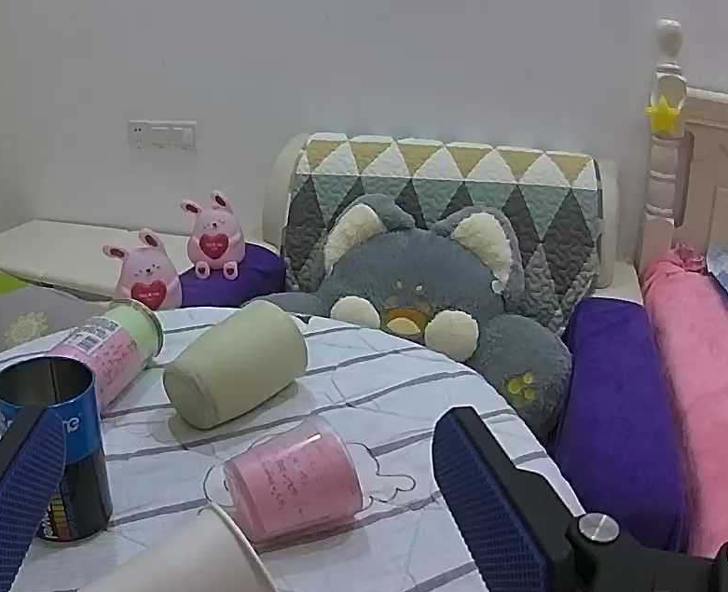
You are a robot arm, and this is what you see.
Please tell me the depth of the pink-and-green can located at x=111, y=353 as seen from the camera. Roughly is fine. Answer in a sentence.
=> From the viewpoint of this photo, the pink-and-green can located at x=111, y=353 is 0.43 m away.
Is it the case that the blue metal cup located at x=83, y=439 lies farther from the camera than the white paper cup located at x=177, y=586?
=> Yes
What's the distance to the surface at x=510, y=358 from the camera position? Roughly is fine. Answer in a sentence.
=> The scene depth at the surface at x=510, y=358 is 0.88 m.
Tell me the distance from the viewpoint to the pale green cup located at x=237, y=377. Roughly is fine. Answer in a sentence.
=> The pale green cup located at x=237, y=377 is at a depth of 0.42 m.
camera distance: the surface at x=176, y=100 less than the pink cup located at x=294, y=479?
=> No
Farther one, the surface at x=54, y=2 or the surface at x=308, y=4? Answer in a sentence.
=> Given the surface at x=54, y=2 and the surface at x=308, y=4, the farther one from the lens is the surface at x=54, y=2.
